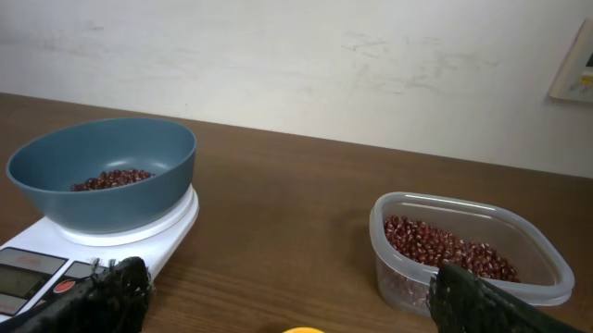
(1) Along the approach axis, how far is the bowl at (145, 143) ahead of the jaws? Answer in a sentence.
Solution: The bowl at (145, 143) is 11.4 inches ahead.
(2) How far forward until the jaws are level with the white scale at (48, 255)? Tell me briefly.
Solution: Around 5.8 inches to go.
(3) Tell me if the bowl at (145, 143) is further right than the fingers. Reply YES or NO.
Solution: NO
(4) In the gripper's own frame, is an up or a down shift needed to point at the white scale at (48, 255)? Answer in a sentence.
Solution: It's down.
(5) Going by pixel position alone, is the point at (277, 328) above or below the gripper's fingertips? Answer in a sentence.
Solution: The point at (277, 328) appears below the gripper's fingertips in the picture.
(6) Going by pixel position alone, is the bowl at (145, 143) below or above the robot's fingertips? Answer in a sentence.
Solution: The bowl at (145, 143) appears above the robot's fingertips in the image.
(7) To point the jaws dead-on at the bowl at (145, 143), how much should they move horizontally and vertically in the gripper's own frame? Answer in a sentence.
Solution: The gripper should go 7.6 inches left and 2.5 inches down.
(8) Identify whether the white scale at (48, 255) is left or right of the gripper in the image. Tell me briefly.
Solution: Left, no doubt.
